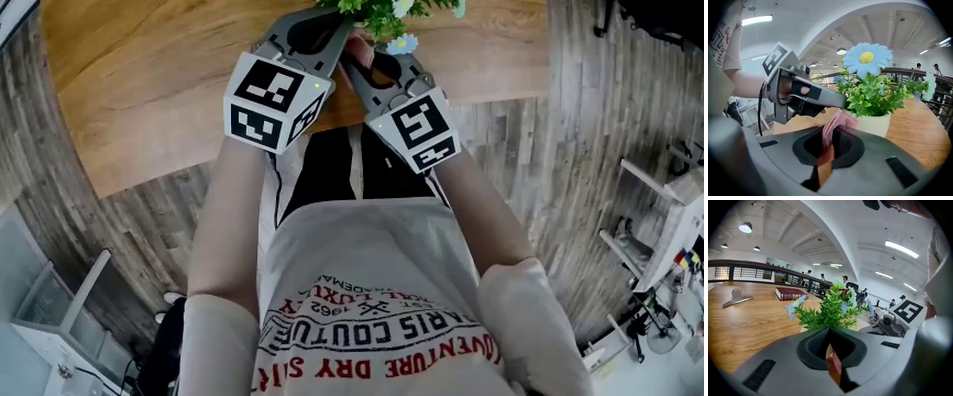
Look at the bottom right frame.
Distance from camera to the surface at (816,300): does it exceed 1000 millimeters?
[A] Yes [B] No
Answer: B
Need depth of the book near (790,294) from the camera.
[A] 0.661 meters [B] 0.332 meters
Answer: B
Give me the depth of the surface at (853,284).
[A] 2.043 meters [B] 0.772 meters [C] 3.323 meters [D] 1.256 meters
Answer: D
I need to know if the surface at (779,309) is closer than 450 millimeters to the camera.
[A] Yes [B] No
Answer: A
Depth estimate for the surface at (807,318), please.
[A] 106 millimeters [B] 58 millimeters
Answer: A
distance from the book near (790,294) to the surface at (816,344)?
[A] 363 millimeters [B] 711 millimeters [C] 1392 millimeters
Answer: A
